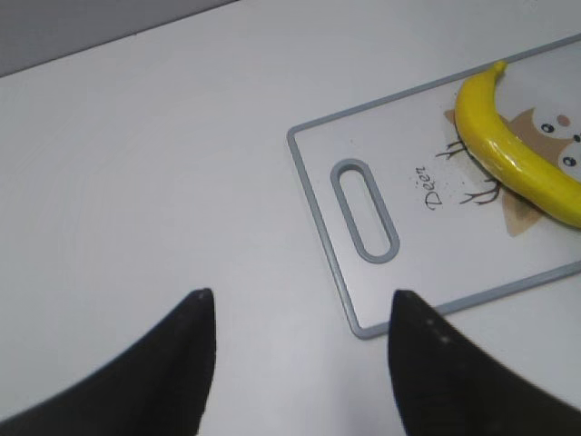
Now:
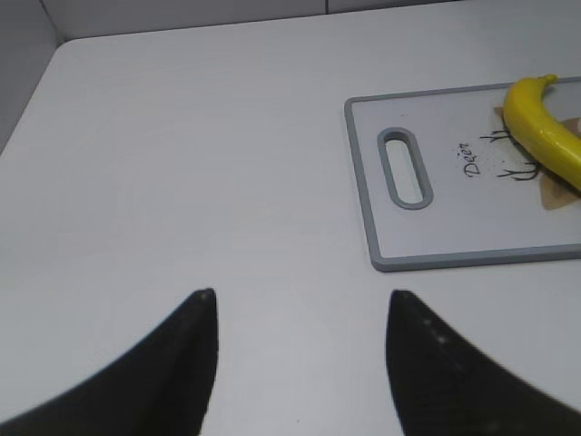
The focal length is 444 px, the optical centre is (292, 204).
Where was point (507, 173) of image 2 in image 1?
[469, 197]
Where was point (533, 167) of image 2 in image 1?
[493, 185]
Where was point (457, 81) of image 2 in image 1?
[400, 77]
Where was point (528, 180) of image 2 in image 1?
[490, 202]
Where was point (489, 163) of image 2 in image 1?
[449, 187]
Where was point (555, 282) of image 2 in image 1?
[528, 318]
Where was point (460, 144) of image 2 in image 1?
[417, 169]
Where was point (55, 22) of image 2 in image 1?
out of view
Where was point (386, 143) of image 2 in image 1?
[340, 180]
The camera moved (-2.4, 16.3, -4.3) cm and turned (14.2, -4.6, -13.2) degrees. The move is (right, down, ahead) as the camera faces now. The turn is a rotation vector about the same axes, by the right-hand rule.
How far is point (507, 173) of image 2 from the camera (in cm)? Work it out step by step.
In image 1: (469, 197)
Lens distortion: small
With the camera's turn undone = (469, 197) rotated by (-14.2, 4.6, 13.2) degrees = (503, 359)
Disparity in y = 359 - 173 = 186 px
Pixels from centre = 359 - 204 = 155 px
Depth = (focal length * move down - pixels from centre * move ahead) / disparity = (444 * 16.3 - 155 * (-4.3)) / 186 = (7237.2 - (-666.5)) / 186 = 7903.7 / 186 = 42.5 cm
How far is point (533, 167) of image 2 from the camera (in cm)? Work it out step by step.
In image 1: (493, 185)
Lens distortion: small
With the camera's turn undone = (493, 185) rotated by (-14.2, 4.6, 13.2) degrees = (531, 352)
Disparity in y = 352 - 167 = 185 px
Pixels from centre = 352 - 204 = 148 px
Depth = (focal length * move down - pixels from centre * move ahead) / disparity = (444 * 16.3 - 148 * (-4.3)) / 185 = (7237.2 - (-636.4)) / 185 = 7873.6 / 185 = 42.6 cm
